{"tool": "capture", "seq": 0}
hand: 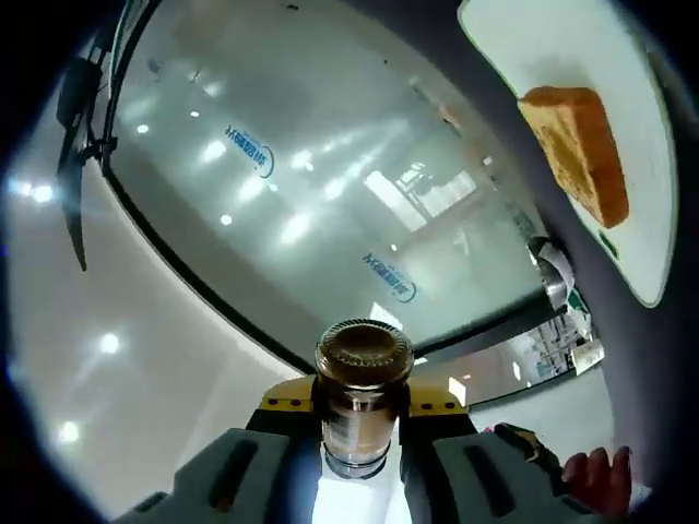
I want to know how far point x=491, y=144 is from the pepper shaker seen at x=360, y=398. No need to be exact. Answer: 638 millimeters
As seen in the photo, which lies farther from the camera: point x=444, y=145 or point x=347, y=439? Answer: point x=444, y=145
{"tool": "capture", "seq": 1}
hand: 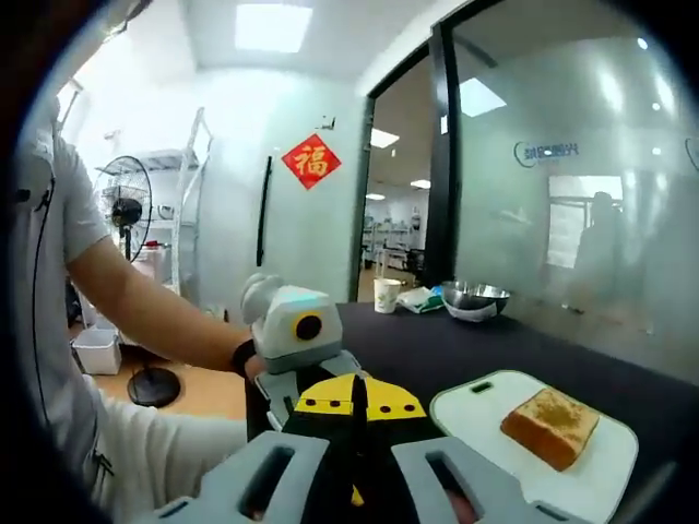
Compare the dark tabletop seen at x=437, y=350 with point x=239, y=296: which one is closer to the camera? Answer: the dark tabletop seen at x=437, y=350
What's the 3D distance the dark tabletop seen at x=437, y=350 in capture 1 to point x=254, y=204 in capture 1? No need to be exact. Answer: 1606 millimeters
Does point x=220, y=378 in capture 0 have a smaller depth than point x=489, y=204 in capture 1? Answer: no
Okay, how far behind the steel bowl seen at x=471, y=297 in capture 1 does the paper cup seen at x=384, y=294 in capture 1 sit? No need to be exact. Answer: 85 millimeters
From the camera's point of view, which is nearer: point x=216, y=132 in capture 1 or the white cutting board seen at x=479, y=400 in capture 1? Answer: the white cutting board seen at x=479, y=400 in capture 1
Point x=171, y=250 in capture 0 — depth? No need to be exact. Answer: 1079 millimeters
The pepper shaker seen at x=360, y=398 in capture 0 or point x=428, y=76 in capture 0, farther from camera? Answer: point x=428, y=76 in capture 0
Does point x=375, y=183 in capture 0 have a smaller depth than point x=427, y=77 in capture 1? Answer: yes
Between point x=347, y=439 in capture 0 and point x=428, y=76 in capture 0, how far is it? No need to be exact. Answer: 660 millimeters
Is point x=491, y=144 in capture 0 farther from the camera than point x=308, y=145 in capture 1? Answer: no
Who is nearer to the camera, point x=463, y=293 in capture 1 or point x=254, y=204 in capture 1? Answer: point x=463, y=293 in capture 1
